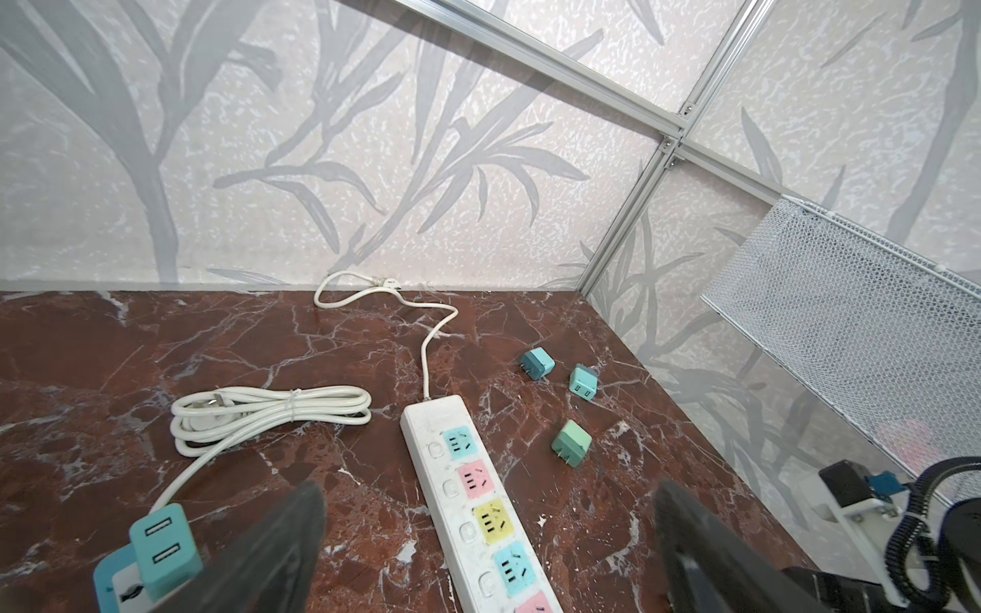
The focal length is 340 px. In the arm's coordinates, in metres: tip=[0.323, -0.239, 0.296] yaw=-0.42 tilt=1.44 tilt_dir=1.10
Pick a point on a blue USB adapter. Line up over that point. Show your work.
Blue USB adapter: at (165, 547)
Going straight down, the gripper lands: below the picture
Gap right in the picture ≈ -0.135 m
Gap up in the picture ≈ 0.052 m
Picture right, in the arm's axes = (cos(yaw), sin(yaw)) = (cos(-0.42), sin(-0.42)) = (0.913, -0.408)
Picture up, in the arm's axes = (-sin(yaw), cos(yaw)) = (0.408, 0.913)
Move = gap right * picture right + gap up * picture up = -0.135 * (0.913, -0.408) + 0.052 * (0.408, 0.913) = (-0.102, 0.103) m
Goal = tip + move = (0.323, -0.239) + (-0.102, 0.103) = (0.221, -0.136) m
Length of the move = sqrt((-0.102)^2 + 0.103^2) = 0.145 m
Lined up before moving (within 0.02 m)? 0.145 >= 0.02, so no
